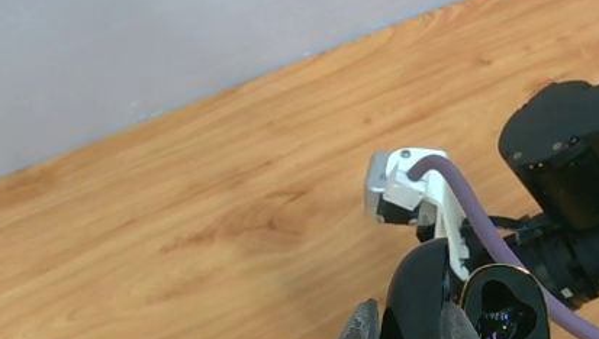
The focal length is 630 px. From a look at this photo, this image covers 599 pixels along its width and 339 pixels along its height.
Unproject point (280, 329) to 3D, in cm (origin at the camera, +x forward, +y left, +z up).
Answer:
(48.8, 1.4, -12.5)

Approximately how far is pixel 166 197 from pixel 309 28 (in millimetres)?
212

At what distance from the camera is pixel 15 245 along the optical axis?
539 millimetres

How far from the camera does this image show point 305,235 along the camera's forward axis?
53.7 cm

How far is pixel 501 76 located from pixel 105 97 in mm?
375

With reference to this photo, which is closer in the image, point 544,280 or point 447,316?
point 447,316

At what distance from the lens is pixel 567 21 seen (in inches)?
27.08

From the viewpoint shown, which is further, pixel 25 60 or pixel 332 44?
pixel 332 44

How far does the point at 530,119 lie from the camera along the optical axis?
0.300 metres

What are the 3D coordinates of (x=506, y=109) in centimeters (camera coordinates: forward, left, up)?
(61.3, -20.7, 6.1)

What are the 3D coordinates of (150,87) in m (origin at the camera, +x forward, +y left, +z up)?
(0.589, 0.125, 0.069)

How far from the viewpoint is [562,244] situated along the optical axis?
0.317m

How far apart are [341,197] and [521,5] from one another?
334 millimetres

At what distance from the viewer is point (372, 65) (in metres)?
0.649

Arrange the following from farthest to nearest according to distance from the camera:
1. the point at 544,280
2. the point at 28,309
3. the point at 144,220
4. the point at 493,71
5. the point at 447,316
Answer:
the point at 493,71 → the point at 144,220 → the point at 28,309 → the point at 544,280 → the point at 447,316

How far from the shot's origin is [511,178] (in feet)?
1.853

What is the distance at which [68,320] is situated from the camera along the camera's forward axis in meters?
0.499

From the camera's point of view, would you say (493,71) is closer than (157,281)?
No

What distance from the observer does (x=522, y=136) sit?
0.295 metres

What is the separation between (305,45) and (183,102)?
0.129 m

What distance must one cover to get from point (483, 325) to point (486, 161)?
17.69 inches

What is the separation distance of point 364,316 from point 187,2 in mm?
455

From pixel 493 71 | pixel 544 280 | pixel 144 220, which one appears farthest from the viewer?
pixel 493 71
